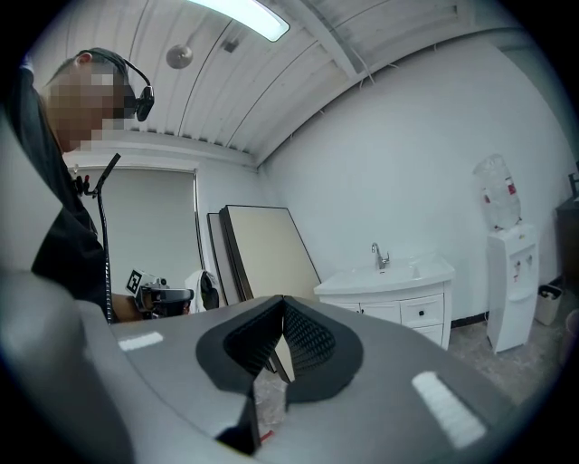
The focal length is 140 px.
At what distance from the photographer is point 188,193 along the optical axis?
1.639 m

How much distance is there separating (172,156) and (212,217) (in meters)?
1.069

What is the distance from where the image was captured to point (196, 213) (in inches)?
65.32

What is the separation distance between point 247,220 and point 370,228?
128.3 cm

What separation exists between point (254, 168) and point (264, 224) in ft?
4.509

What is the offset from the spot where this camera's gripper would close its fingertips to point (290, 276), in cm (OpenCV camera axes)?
(3.7, 45.0, 131.6)

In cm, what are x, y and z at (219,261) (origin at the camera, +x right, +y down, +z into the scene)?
(-74.0, 33.8, 136.2)

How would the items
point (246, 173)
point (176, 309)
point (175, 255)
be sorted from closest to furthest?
point (176, 309), point (175, 255), point (246, 173)

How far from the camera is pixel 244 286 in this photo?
3.862ft

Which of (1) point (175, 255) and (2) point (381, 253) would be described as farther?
(1) point (175, 255)

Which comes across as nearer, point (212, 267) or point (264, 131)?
point (212, 267)

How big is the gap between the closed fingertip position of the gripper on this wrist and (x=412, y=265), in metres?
1.384

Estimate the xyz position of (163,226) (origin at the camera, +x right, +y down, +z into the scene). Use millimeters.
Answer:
(-1531, -49, 1330)

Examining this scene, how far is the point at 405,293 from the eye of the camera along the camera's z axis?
678mm

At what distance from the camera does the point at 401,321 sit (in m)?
0.673

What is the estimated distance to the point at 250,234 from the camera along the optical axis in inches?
54.24

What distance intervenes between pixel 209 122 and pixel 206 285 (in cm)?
193.5

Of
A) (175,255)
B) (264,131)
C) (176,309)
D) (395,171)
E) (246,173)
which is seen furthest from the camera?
(246,173)

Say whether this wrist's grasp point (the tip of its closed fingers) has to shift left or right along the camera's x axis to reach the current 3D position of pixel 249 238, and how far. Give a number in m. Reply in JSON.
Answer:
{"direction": "left", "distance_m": 0.384}

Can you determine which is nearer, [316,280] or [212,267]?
[212,267]

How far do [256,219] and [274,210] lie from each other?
351 mm

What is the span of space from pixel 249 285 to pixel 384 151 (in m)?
1.808

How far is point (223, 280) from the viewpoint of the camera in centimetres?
131.7

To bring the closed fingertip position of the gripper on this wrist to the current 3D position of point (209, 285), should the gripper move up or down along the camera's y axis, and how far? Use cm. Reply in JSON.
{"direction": "down", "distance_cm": 41.4}

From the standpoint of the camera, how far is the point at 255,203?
211.4 centimetres

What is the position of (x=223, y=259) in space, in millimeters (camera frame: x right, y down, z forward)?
(-703, 324, 1399)

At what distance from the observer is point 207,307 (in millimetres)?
902
